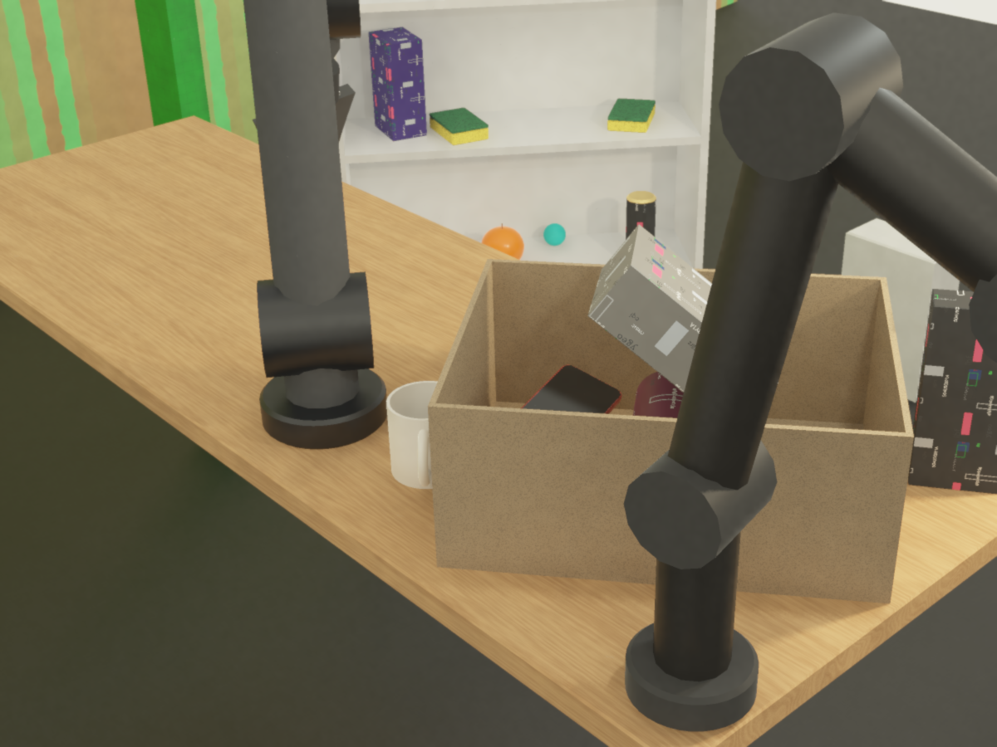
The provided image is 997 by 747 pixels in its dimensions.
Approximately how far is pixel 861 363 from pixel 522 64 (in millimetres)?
1270

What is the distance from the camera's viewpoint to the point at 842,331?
1421 millimetres

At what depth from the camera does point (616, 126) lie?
245.4cm

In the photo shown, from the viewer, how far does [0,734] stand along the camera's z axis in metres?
2.30

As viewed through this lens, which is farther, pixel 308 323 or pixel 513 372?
pixel 513 372

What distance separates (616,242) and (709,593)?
1.68 metres

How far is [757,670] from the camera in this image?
3.611ft

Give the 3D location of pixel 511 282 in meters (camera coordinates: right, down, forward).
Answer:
(0.013, -0.094, 1.455)

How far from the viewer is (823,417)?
1.47 meters

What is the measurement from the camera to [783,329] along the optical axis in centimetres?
92.1

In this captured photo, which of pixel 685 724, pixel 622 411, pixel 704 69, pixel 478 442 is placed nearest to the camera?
pixel 685 724

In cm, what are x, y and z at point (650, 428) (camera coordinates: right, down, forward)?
(12.7, 4.6, 117.0)

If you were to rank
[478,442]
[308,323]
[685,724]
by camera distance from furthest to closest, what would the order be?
[308,323]
[478,442]
[685,724]

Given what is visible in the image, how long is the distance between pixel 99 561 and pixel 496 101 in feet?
3.79

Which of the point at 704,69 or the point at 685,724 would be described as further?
the point at 704,69

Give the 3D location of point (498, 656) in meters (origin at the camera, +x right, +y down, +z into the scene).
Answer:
(0.000, 0.241, 1.197)

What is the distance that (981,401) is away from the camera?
131.3cm

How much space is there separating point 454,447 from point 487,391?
260 mm

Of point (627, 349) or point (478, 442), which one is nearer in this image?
point (478, 442)

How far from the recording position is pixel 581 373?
1438 millimetres

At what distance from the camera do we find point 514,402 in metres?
1.52

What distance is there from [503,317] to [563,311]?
6.5 centimetres

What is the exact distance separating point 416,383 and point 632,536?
304mm
